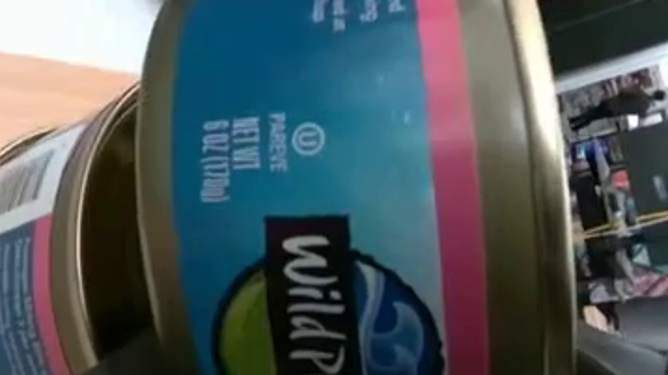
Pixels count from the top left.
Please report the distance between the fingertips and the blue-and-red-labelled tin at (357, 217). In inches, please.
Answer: Close to 1.9 inches.
